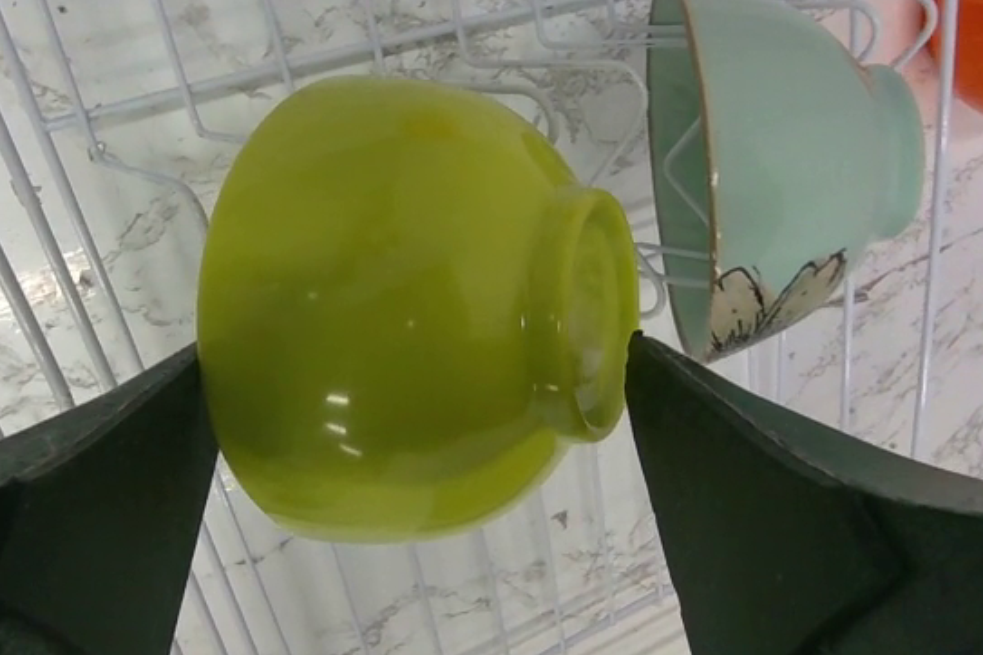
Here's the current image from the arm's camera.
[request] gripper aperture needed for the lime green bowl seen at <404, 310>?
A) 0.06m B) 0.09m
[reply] B
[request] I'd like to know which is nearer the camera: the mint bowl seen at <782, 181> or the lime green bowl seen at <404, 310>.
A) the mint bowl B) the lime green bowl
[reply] B
